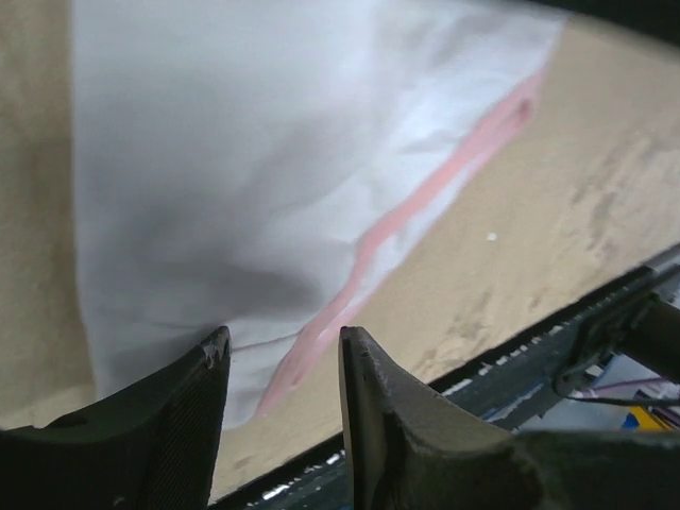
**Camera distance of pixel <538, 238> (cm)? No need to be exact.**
It's about 27 cm away.

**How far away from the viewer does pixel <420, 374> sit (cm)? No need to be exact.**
27 cm, roughly.

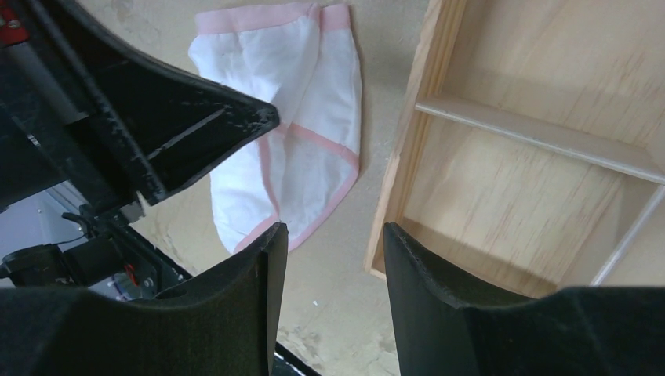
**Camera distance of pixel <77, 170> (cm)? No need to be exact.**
It's about 13 cm away.

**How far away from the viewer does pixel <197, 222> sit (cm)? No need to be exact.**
40 cm, roughly.

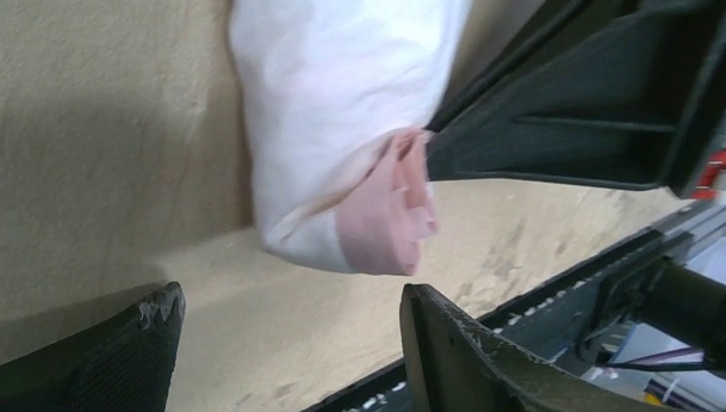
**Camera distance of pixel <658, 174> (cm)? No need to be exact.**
It's about 17 cm away.

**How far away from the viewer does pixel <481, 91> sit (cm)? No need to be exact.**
18 cm, roughly.

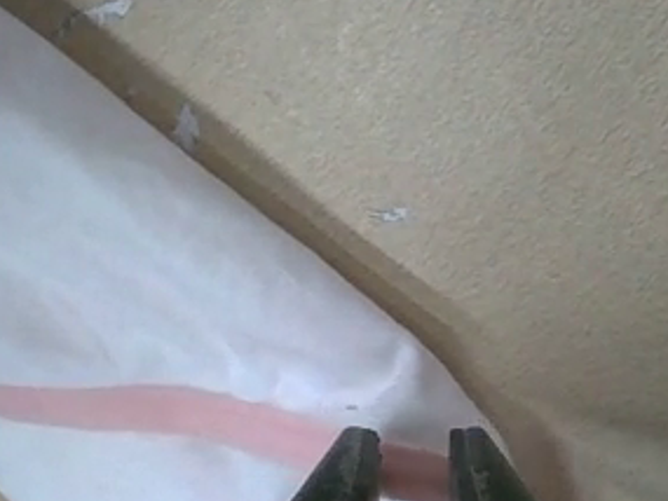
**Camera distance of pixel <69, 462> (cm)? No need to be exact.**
It's about 20 cm away.

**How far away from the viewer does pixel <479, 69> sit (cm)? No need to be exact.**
15 cm, roughly.

